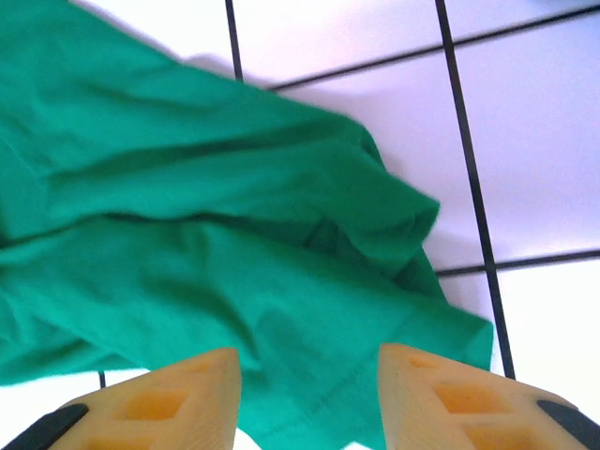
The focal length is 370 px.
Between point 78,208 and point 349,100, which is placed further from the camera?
point 78,208

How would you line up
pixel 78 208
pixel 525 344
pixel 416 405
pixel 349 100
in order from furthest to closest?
pixel 78 208
pixel 349 100
pixel 525 344
pixel 416 405

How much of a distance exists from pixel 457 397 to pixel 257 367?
11.2cm

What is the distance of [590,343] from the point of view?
14.7 cm

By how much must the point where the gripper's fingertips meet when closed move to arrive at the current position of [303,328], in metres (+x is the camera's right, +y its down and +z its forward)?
(0.000, 0.009, 0.069)

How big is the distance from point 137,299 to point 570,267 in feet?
0.63

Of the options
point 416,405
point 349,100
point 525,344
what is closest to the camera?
point 416,405

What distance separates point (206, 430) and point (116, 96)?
7.39 inches

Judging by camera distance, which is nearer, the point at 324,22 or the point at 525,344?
the point at 525,344

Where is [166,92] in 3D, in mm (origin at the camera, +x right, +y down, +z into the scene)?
(-69, -71, 191)

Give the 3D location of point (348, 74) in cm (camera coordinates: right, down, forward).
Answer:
(2.3, -7.3, 17.5)

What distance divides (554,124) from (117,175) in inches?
8.06

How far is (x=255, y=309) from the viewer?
0.550ft

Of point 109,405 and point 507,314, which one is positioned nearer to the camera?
point 109,405

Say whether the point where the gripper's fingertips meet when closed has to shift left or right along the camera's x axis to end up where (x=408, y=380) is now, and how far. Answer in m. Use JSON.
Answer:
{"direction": "right", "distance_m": 0.019}

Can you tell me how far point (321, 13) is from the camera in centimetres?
17.9

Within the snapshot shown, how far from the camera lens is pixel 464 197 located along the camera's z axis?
161 millimetres

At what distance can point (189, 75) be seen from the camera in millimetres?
187

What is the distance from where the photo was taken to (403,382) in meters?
0.07

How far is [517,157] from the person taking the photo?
15.7 centimetres

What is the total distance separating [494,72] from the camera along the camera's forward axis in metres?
0.16

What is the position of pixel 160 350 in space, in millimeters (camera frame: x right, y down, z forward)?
(-66, 58, 175)

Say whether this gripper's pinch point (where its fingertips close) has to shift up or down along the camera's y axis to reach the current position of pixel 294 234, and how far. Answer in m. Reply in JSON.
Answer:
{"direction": "up", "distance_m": 0.032}

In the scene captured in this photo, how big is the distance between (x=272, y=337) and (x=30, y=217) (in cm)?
15.6

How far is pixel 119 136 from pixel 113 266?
2.72 inches

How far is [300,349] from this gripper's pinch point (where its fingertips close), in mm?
72

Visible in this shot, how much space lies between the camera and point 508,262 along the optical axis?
0.15 m
